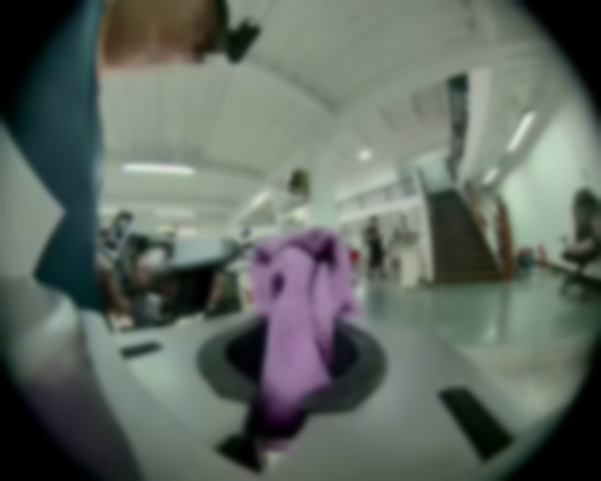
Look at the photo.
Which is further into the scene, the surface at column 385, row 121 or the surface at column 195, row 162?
surface at column 385, row 121

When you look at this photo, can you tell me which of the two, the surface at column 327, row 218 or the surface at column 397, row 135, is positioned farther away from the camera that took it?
surface at column 397, row 135

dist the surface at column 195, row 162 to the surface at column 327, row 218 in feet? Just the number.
8.4

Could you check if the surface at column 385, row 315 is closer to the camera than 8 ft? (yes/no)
yes

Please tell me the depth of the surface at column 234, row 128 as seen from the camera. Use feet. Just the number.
5.4

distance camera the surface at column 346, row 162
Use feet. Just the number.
25.8

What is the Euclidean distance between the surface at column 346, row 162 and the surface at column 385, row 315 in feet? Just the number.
28.3

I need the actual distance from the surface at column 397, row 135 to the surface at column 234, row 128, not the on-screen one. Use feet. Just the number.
25.4

